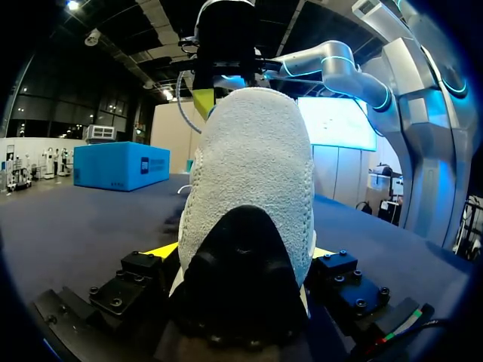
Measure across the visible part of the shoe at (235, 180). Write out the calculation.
Actual size ~ 5.7 cm
Edges: (190, 175), (314, 190)
Size in pixels = sqrt((314 - 190)**2 + (190 - 175)**2) = 125 px
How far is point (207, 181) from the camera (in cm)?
6.7
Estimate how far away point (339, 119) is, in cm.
156.7
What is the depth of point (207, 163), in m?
0.069
